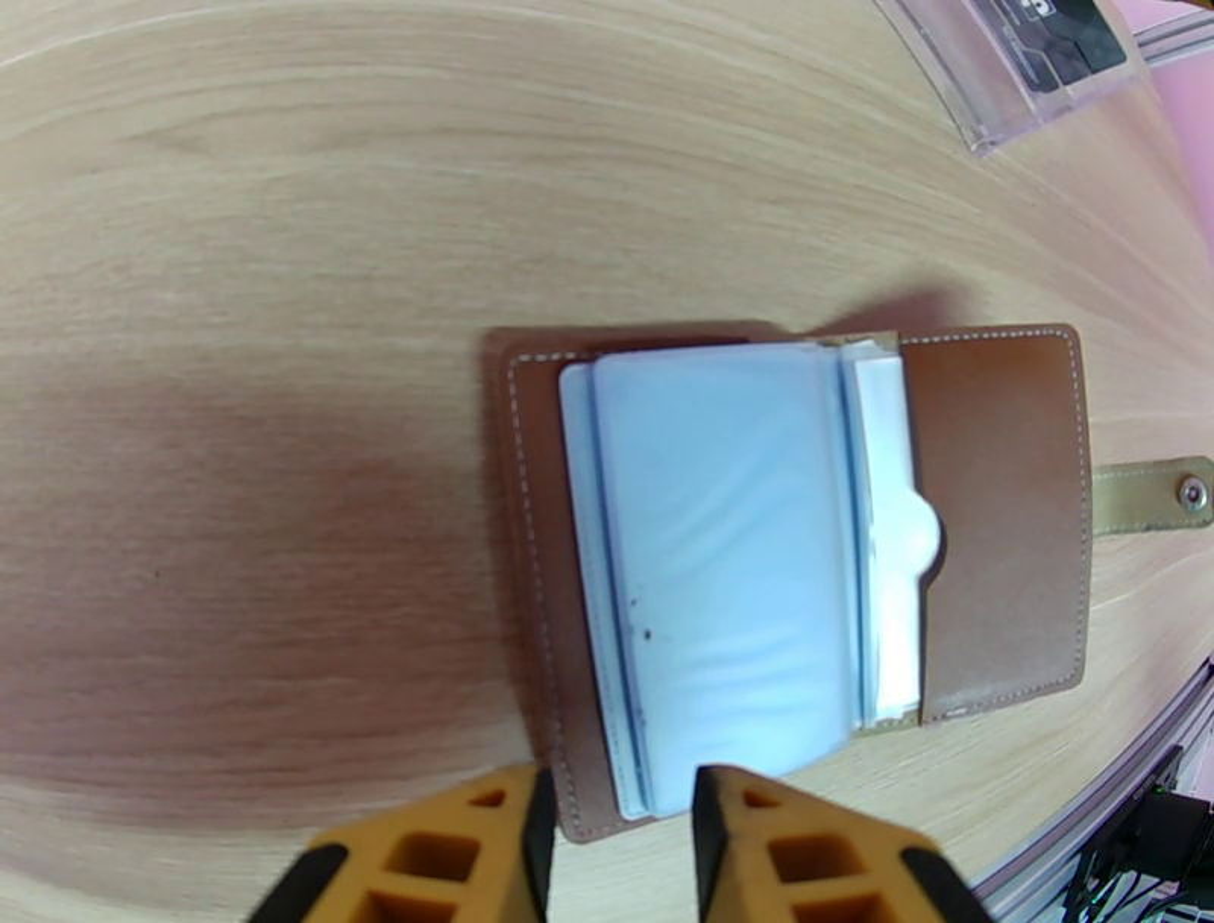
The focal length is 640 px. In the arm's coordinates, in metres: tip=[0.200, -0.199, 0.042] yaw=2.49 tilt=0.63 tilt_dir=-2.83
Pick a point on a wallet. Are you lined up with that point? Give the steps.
Wallet: at (996, 406)
Going straight down, the gripper lands at: (565, 727)
Offset right in the picture ≈ 0.107 m
Offset up in the picture ≈ 0.068 m
Picture right, in the arm's axes = (cos(yaw), sin(yaw)) = (cos(2.49), sin(2.49)) = (-0.795, 0.606)
Picture up, in the arm's axes = (-sin(yaw), cos(yaw)) = (-0.606, -0.795)
Move = offset right × picture right + offset up × picture up = 0.107 × (-0.795, 0.606) + 0.068 × (-0.606, -0.795) = (-0.126, 0.011) m
New position = tip + move = (0.200, -0.199) + (-0.126, 0.011) = (0.074, -0.188) m
Distance to move = √((-0.126)² + 0.011²) = 0.126 m
Lined up (within 0.02 m)? 0.126 ≥ 0.02, so no
